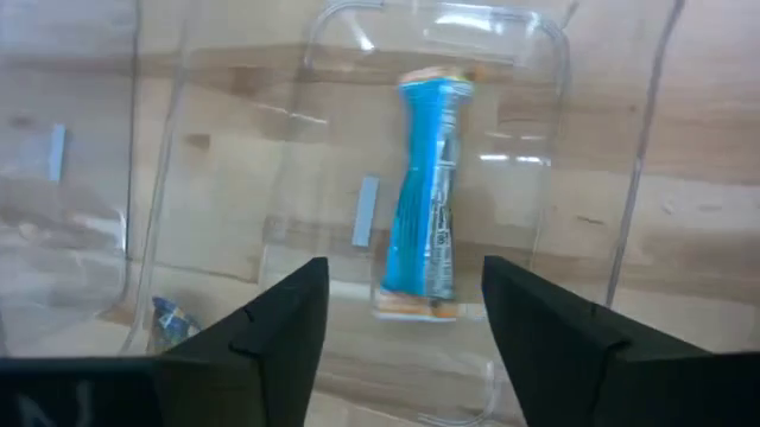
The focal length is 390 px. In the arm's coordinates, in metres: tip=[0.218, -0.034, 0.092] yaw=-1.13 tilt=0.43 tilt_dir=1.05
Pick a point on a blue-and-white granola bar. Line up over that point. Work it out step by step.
Blue-and-white granola bar: at (429, 203)
Spot straight below the gripper: (443, 246)
Gap right in the picture ≈ -0.007 m
Gap up in the picture ≈ 0.022 m
Picture right, in the arm's axes = (cos(yaw), sin(yaw)) = (cos(-1.13), sin(-1.13)) = (0.427, -0.904)
Picture up, in the arm's axes = (-sin(yaw), cos(yaw)) = (0.904, 0.427)
Move = gap right × picture right + gap up × picture up = -0.007 × (0.427, -0.904) + 0.022 × (0.904, 0.427) = (0.017, 0.016) m
New position = tip + move = (0.218, -0.034) + (0.017, 0.016) = (0.235, -0.018) m
Distance to move = √(0.017² + 0.016²) = 0.023 m
Lined up already (within 0.02 m)? 0.023 ≥ 0.02, so no
